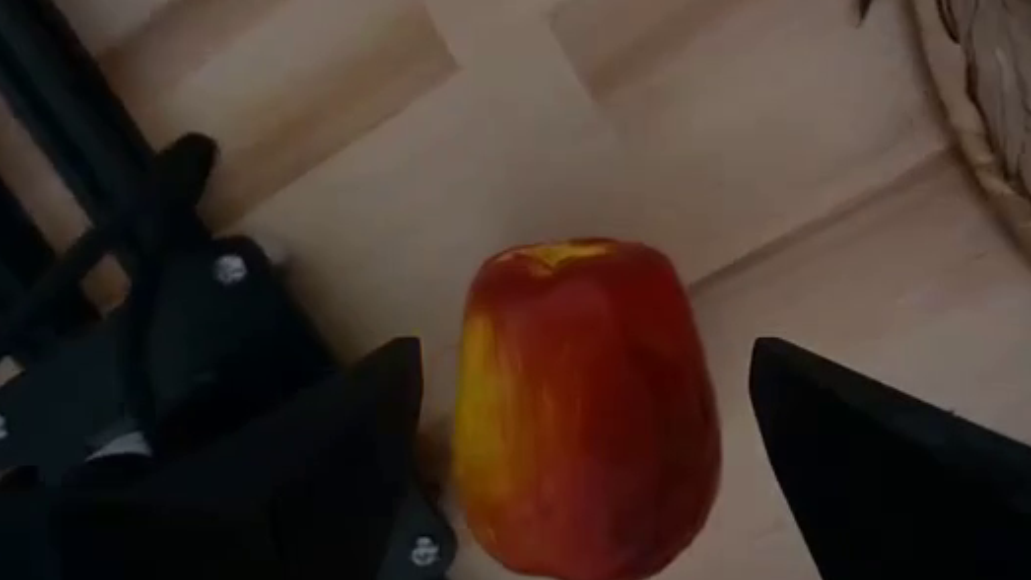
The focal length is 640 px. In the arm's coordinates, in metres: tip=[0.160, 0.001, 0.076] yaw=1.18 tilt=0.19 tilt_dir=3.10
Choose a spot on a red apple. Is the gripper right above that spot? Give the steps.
Red apple: at (582, 405)
Where the gripper would land: (596, 337)
Error right in the image ~ -0.003 m
Error up in the image ~ -0.013 m
Image right, in the arm's axes = (cos(yaw), sin(yaw)) = (cos(1.18), sin(1.18)) = (0.381, 0.925)
Image up, in the arm's axes = (-sin(yaw), cos(yaw)) = (-0.925, 0.381)
Move = error right * image right + error up * image up = -0.003 * (0.381, 0.925) + (-0.013) * (-0.925, 0.381) = (0.011, -0.008) m
New position = tip + move = (0.160, 0.001) + (0.011, -0.008) = (0.171, -0.007) m
Length of the move = sqrt(0.011**2 + (-0.008)**2) = 0.014 m
Lined up (within 0.02 m)? 0.014 < 0.02, so yes
